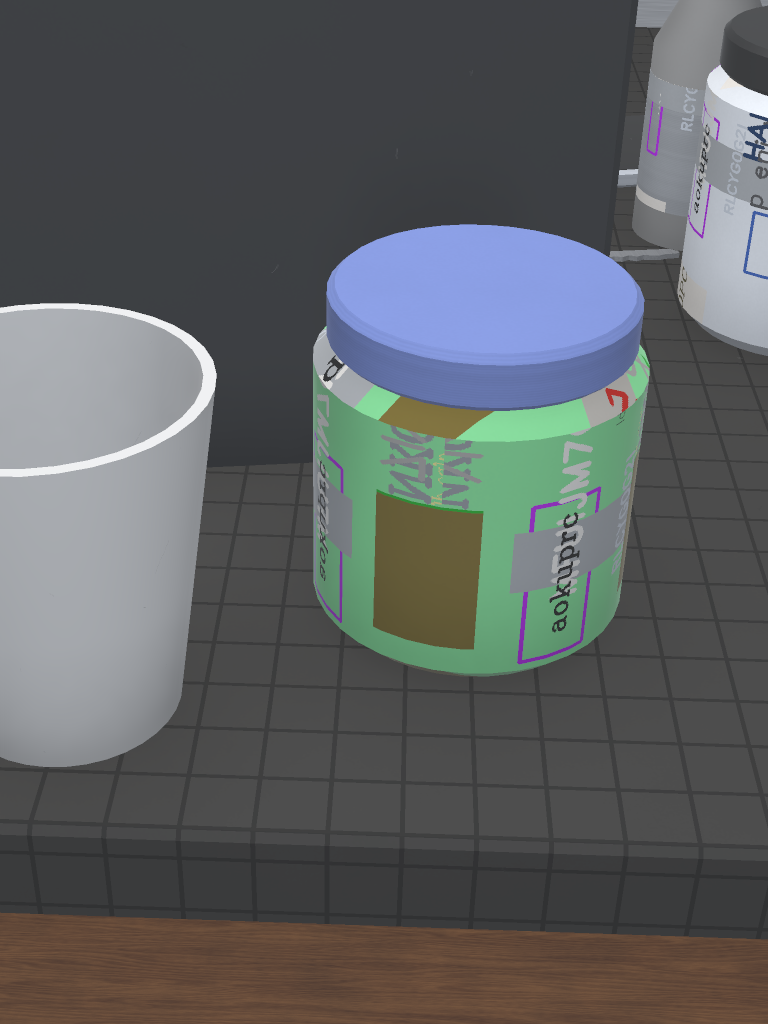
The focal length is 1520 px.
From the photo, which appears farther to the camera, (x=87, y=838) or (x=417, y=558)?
(x=417, y=558)

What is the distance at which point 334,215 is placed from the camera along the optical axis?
0.439m

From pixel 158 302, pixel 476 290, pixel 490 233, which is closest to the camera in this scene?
pixel 476 290

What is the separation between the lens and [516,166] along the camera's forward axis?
0.438 metres

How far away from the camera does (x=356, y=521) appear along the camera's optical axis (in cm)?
37.9

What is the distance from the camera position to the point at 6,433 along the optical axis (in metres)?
0.380

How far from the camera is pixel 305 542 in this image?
0.447 m

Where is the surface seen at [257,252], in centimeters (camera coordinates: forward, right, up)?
(44.3, -3.7, 7.5)

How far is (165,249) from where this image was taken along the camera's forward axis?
1.439 feet

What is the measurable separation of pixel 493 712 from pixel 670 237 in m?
0.308

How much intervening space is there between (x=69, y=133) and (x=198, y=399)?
0.123 meters

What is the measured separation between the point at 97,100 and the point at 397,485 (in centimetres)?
14.1

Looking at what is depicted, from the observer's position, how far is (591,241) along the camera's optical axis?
454 millimetres

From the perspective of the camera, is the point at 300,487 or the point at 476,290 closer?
the point at 476,290

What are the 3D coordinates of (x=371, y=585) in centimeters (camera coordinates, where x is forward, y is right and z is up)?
(38.5, -0.3, -1.9)

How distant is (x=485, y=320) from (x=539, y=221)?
101 mm

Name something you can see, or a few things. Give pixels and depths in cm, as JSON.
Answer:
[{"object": "jar", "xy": [476, 446], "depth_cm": 35.2}]

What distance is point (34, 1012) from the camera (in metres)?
1.349
